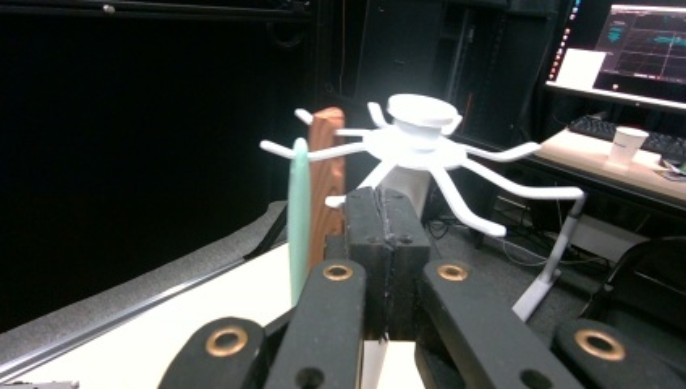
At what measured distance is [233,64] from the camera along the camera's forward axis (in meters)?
1.29

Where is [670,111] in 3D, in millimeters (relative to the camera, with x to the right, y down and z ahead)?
(1074, -272, 1144)

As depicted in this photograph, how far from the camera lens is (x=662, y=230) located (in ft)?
4.54

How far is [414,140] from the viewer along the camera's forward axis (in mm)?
129

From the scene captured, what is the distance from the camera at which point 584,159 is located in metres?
1.03

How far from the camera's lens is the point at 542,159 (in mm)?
1001

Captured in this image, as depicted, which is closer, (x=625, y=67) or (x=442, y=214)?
(x=625, y=67)

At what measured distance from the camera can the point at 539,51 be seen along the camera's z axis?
4.628ft

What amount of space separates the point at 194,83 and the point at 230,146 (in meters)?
0.29

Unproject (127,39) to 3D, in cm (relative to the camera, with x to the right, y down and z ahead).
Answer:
(-62.3, -44.6, 100.9)

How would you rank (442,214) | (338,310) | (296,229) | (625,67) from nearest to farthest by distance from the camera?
(338,310) → (296,229) → (625,67) → (442,214)

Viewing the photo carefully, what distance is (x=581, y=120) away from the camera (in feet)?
4.35

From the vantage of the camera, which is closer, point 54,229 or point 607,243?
point 54,229

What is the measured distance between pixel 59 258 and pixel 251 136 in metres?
0.78

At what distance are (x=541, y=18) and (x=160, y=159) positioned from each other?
1572mm

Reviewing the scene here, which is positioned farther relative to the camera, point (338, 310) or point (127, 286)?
point (127, 286)

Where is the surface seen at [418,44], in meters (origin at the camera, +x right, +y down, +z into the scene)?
(0.283, -0.558, 1.310)

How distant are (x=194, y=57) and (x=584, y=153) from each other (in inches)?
50.85

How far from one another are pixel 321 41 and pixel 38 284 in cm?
127.0

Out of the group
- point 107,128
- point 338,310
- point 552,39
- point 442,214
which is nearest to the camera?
point 338,310

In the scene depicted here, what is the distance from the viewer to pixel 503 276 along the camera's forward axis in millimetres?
1670

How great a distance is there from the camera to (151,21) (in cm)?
103.6

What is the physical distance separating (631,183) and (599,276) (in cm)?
103.0
